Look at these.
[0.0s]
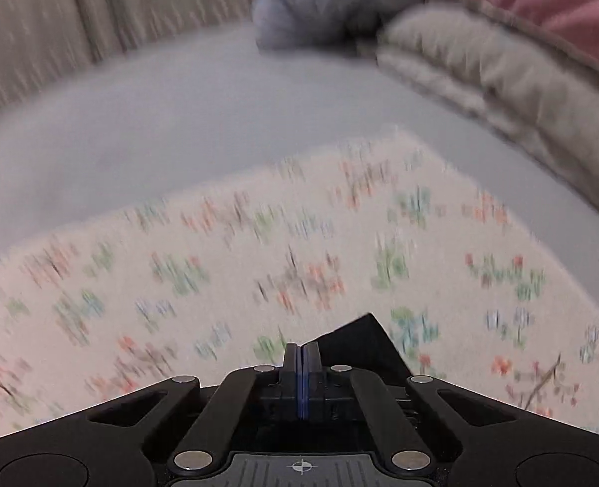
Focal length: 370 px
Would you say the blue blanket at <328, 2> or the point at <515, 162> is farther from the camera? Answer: The blue blanket at <328, 2>.
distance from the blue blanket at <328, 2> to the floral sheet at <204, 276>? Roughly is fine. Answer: About 44 centimetres.
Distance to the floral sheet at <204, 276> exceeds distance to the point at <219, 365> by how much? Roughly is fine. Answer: About 5 centimetres.
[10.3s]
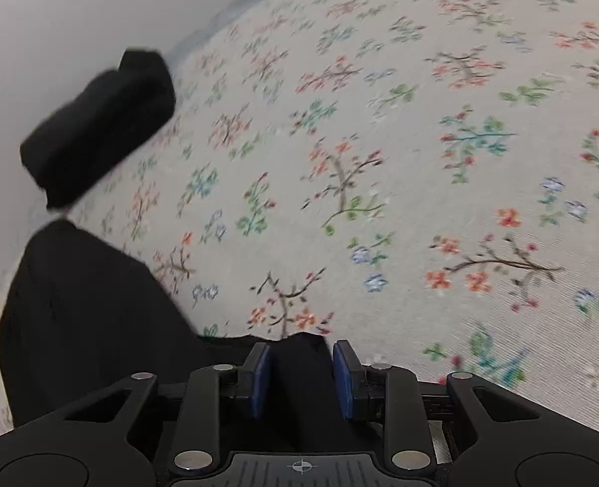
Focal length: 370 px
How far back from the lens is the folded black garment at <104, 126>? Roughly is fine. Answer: About 40 centimetres.
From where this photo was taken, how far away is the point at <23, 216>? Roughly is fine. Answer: About 51 centimetres.
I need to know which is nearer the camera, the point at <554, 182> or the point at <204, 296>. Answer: The point at <554, 182>.
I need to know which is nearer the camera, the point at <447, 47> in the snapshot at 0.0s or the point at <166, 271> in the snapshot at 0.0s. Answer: The point at <166, 271> in the snapshot at 0.0s.
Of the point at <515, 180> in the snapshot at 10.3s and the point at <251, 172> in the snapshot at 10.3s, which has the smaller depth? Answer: The point at <515, 180> in the snapshot at 10.3s.
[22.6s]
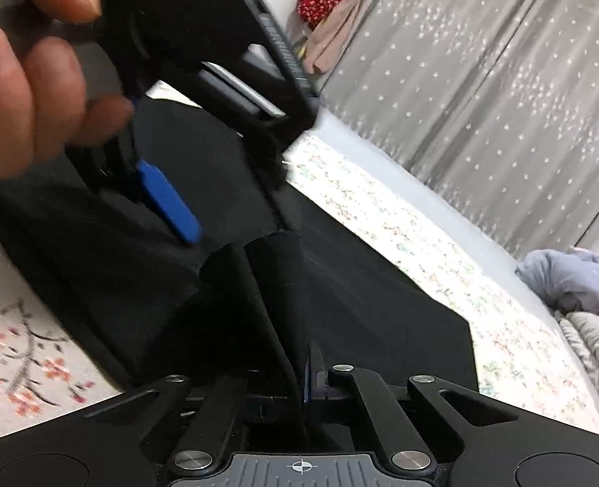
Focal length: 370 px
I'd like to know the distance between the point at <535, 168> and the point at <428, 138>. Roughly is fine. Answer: About 74 centimetres.
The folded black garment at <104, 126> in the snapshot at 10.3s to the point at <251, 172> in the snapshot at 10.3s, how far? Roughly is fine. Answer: About 27 centimetres.
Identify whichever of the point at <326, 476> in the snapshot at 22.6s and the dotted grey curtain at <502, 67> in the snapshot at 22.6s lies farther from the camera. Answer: The dotted grey curtain at <502, 67> in the snapshot at 22.6s.
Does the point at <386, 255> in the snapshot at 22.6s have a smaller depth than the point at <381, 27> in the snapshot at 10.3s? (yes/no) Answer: No.
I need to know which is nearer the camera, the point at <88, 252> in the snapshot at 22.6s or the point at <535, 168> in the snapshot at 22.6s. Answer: The point at <88, 252> in the snapshot at 22.6s.
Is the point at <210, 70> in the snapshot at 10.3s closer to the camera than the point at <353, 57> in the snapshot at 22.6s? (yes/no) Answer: Yes.
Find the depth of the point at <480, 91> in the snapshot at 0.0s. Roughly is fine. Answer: About 32 centimetres.
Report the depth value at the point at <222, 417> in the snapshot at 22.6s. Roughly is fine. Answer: About 7 centimetres.
